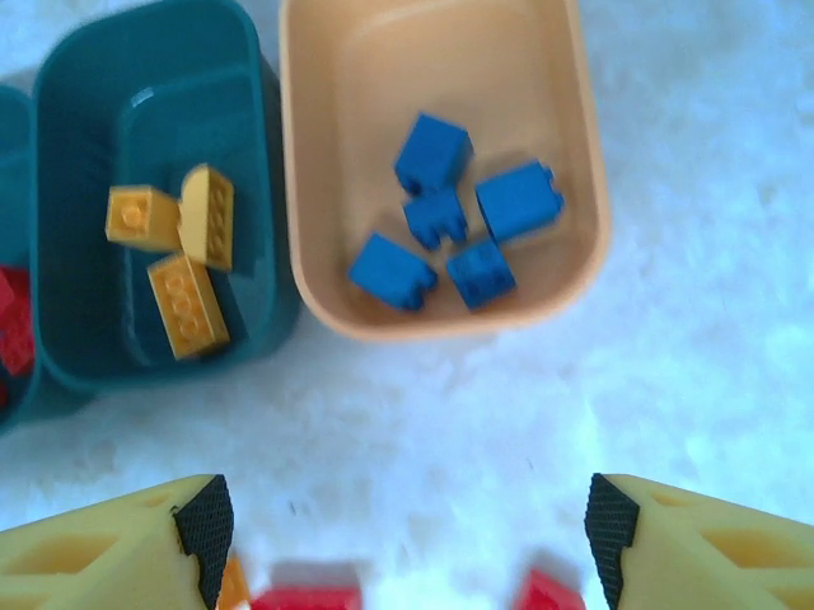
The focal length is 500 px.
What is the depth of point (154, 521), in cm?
7.0
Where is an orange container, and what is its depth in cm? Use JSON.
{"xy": [496, 66], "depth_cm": 32.2}
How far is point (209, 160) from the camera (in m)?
0.37
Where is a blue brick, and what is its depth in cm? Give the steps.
Position in the image: (388, 272)
Edges: (359, 254), (423, 292)
Apparent size = sqrt((423 - 359)^2 + (292 - 254)^2) = 74 px
Actual size: about 4.4 cm
Depth = focal length * actual size / apparent size = 500 * 4.4 / 74 = 29.7 cm
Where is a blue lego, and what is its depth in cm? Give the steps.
Position in the image: (518, 200)
Edges: (482, 215), (552, 188)
Apparent size = sqrt((552 - 482)^2 + (215 - 188)^2) = 75 px
Actual size: about 4.1 cm
Depth = focal length * actual size / apparent size = 500 * 4.1 / 75 = 27.3 cm
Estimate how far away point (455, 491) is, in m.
0.30
